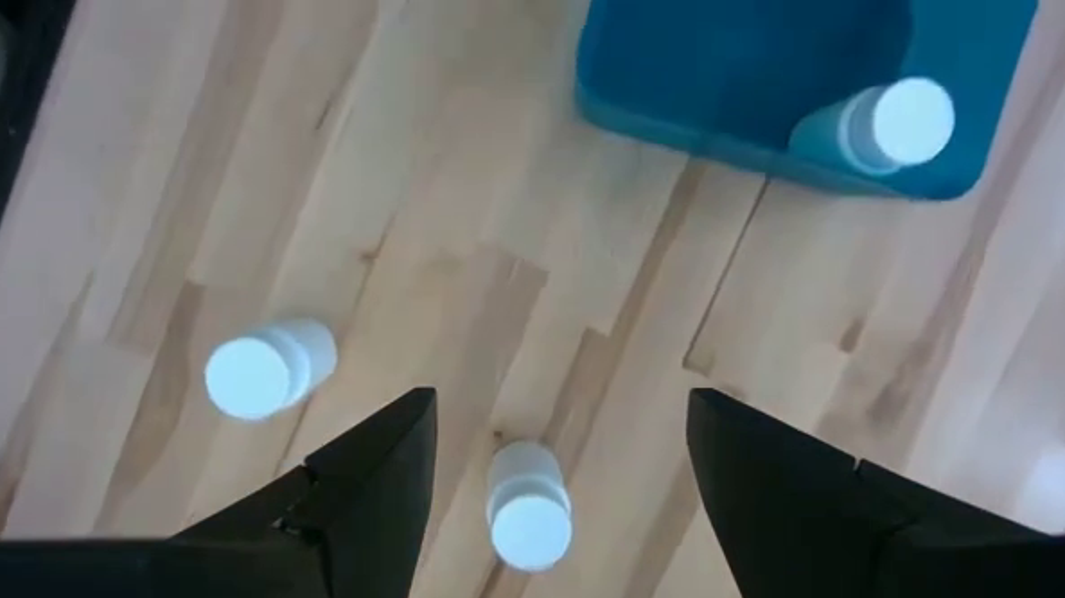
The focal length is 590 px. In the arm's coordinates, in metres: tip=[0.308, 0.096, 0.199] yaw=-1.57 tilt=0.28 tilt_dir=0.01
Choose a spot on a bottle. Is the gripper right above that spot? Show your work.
Bottle: at (532, 509)
Going straight down, the gripper lands at: (543, 326)
Offset right in the image ≈ -0.007 m
Offset up in the image ≈ -0.074 m
Image right, in the arm's axes = (cos(yaw), sin(yaw)) = (cos(-1.57), sin(-1.57)) = (0.001, -1.000)
Image up, in the arm's axes = (-sin(yaw), cos(yaw)) = (1.000, 0.001)
Move = offset right × image right + offset up × image up = -0.007 × (0.001, -1.000) + (-0.074) × (1.000, 0.001) = (-0.074, 0.007) m
New position = tip + move = (0.308, 0.096) + (-0.074, 0.007) = (0.234, 0.103) m
Distance to move = √((-0.074)² + 0.007²) = 0.074 m
Lined up (within 0.02 m)? 0.074 ≥ 0.02, so no
